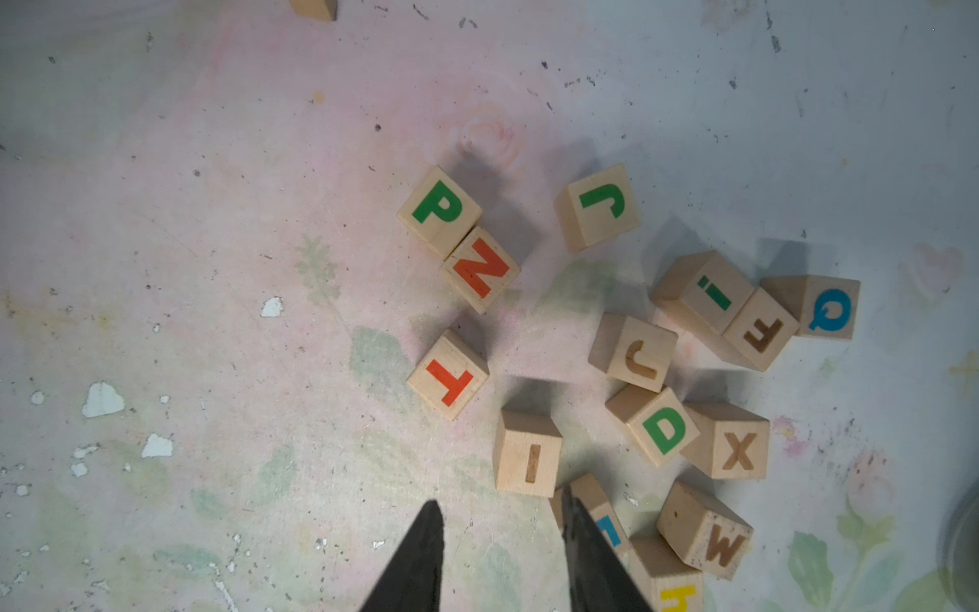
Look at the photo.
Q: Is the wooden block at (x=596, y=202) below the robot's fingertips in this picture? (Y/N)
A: N.
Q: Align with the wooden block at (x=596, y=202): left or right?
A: Right, I think.
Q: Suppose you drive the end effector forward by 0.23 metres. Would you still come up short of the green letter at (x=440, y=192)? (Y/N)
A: N
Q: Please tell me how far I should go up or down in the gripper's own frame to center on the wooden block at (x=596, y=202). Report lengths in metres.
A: It's 0.059 metres up.
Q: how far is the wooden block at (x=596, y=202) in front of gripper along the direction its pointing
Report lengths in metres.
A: 0.106 metres ahead.
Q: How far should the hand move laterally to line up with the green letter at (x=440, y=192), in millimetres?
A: About 25 millimetres left, I think.
